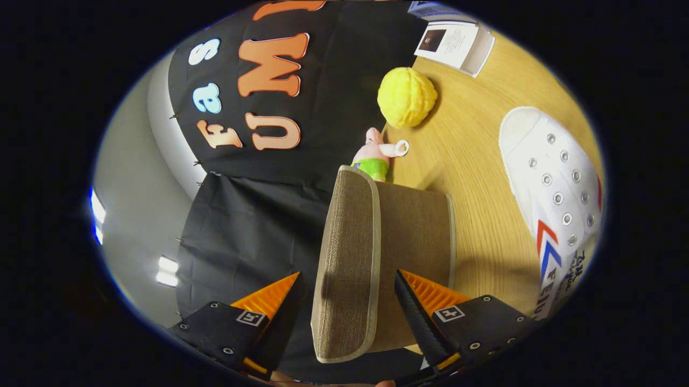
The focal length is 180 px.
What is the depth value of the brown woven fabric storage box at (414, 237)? Approx. 206 mm
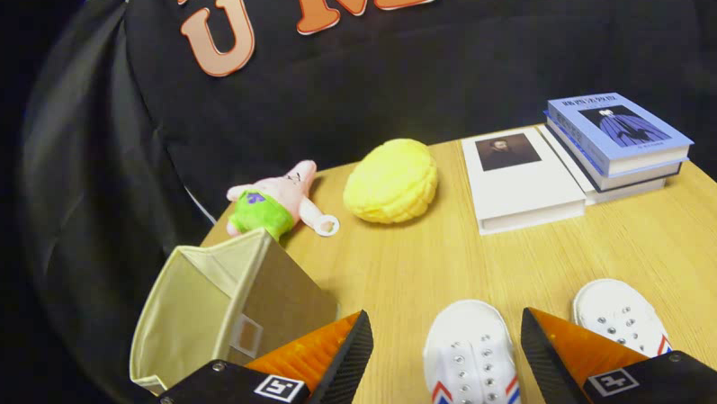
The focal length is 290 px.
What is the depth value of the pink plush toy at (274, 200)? Approx. 570 mm
